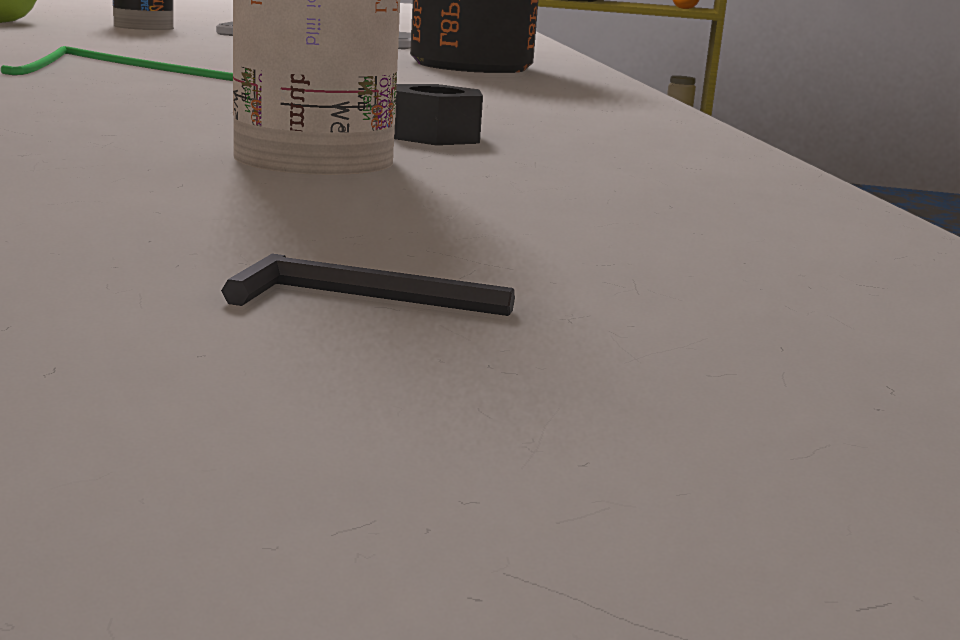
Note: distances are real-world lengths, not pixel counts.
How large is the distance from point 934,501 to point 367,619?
3.79 inches

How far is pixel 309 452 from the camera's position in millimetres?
178

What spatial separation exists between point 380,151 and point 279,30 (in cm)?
5.6

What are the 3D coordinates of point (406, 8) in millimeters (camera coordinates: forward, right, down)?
(1454, -97, -412)

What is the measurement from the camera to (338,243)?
0.990 feet

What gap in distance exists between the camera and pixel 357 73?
0.382 meters

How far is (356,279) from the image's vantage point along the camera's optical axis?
25.6 cm

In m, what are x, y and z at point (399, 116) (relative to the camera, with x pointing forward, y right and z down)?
(0.465, -0.034, -0.086)

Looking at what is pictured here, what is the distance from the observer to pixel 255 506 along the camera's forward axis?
160mm

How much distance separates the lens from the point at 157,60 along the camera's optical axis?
0.689 meters

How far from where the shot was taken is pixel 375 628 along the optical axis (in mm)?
133

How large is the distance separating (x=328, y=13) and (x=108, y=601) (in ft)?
0.897

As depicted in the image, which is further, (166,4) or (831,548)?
(166,4)

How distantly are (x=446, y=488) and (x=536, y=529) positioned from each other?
1.7 centimetres

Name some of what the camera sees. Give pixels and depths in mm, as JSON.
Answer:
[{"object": "nut", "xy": [438, 114], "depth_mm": 457}]

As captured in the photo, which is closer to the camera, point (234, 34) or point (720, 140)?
point (234, 34)

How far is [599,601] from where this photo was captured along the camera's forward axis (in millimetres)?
142

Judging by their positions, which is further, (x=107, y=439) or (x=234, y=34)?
(x=234, y=34)
